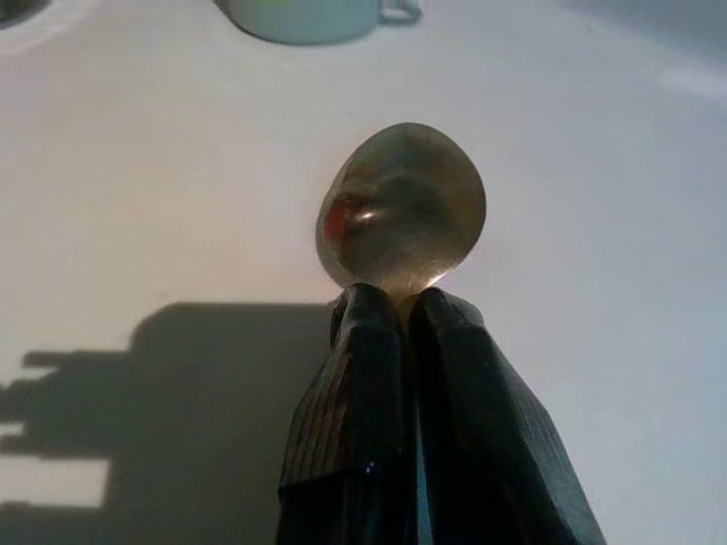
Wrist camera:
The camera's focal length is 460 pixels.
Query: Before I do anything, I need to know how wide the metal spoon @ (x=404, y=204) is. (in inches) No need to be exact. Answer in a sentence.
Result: The metal spoon @ (x=404, y=204) is roughly 2 in across.
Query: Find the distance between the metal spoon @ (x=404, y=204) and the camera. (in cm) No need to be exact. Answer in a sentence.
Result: The metal spoon @ (x=404, y=204) appears at a camera distance of 12 cm.
